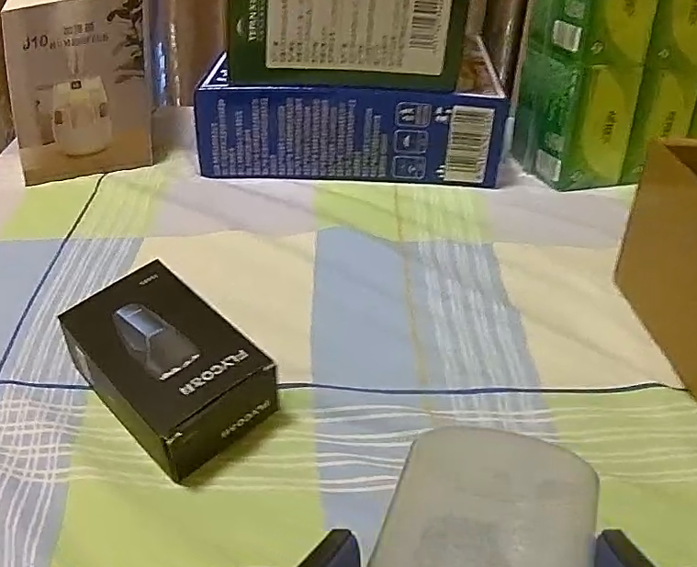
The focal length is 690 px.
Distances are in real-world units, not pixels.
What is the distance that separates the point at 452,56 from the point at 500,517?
498 millimetres

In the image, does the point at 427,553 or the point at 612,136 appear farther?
the point at 612,136

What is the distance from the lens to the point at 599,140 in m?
0.62

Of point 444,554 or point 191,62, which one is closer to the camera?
point 444,554

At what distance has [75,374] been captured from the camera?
0.43m

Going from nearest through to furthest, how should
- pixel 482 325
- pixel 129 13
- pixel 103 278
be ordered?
pixel 482 325 → pixel 103 278 → pixel 129 13

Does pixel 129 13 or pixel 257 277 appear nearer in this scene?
pixel 257 277

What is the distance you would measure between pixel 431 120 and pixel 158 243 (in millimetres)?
256

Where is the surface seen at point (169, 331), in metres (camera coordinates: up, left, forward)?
(-0.025, 0.105, 0.392)

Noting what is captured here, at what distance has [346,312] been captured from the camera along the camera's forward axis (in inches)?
18.77

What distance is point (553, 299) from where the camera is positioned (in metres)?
0.50

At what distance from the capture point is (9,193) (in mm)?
621

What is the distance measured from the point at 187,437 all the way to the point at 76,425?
0.09 meters

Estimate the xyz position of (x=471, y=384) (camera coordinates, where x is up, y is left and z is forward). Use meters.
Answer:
(-0.063, -0.077, 0.424)

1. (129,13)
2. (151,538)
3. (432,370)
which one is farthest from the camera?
(129,13)

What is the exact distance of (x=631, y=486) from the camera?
1.169 feet

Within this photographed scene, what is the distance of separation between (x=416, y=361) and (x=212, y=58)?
1331 millimetres

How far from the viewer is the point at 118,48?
57.9cm

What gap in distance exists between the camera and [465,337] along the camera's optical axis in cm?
45.9

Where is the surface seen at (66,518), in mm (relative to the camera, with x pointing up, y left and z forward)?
(-120, 158, 336)

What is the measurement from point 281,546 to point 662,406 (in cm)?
25.8

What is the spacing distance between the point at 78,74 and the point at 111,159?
9.4cm

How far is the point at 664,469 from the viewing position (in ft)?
1.20
